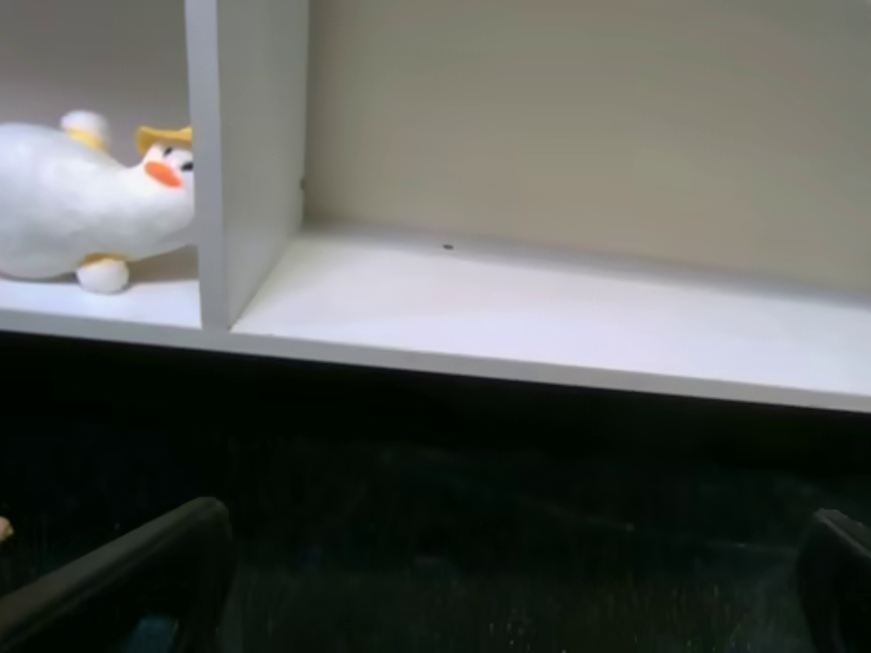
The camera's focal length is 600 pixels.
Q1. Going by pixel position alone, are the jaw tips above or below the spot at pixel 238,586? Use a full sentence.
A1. In the image, the jaw tips are above the spot at pixel 238,586.

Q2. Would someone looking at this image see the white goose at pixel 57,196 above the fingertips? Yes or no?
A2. Yes.

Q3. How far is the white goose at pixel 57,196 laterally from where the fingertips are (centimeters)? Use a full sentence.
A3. The TCP must translate sideways to align with the white goose at pixel 57,196, by 21.8 centimeters to the left.

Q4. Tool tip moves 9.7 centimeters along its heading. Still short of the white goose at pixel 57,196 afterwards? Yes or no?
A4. Yes

